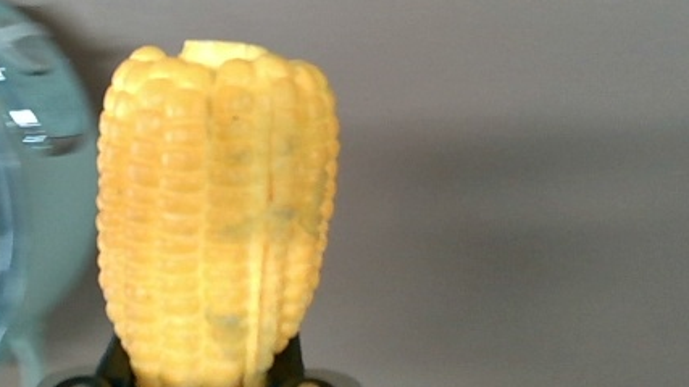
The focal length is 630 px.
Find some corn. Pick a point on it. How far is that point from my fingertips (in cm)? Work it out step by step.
Where the fingertips would meet: at (213, 345), depth ≈ 16.4 cm
Corn: at (220, 147), depth ≈ 11.3 cm
Ahead = object depth - fingertip depth = 11.3 - 16.4 = -5.1 cm
Right of the fingertips ≈ 0.5 cm
Down from the fingertips ≈ -5.5 cm
Straight-line distance = √(ahead² + right² + down²) = √((-5.1)² + 0.5² + (-5.5)²) = 7.5 cm
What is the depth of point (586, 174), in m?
0.407
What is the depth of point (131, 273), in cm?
11.8
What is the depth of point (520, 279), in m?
0.420
